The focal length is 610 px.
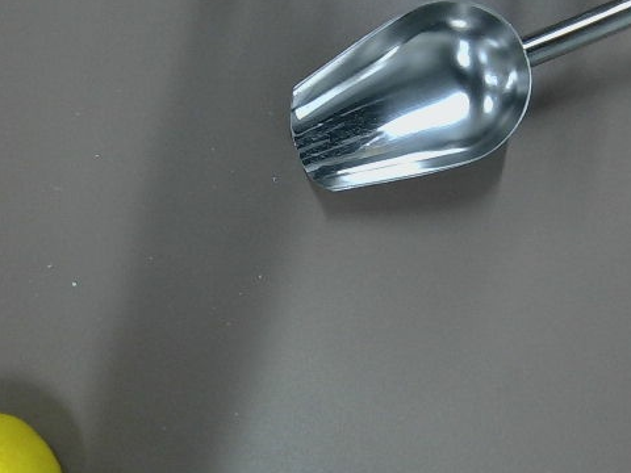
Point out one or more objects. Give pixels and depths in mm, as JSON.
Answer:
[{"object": "metal scoop", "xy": [416, 95], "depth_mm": 359}]

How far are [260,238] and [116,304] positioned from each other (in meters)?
0.10

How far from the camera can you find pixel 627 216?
1.232ft

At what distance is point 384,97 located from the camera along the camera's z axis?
1.191 feet

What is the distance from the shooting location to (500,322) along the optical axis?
1.244 ft

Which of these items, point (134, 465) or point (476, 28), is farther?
point (134, 465)

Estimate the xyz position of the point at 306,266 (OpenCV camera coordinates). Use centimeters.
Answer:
(-0.5, 1.9, 38.9)

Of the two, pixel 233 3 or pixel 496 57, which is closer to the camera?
pixel 496 57

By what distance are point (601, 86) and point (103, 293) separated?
0.35 m

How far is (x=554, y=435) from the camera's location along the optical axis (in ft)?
1.23

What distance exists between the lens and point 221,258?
1.289 feet

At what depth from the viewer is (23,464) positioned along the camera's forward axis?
35.2cm

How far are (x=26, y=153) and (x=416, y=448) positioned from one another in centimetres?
31.2

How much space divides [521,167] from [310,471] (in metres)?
0.23

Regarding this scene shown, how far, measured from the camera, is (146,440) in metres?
0.39

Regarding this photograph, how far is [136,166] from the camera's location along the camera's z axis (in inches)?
15.71

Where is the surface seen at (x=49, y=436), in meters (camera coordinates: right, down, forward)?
(-0.167, 0.126, 0.396)
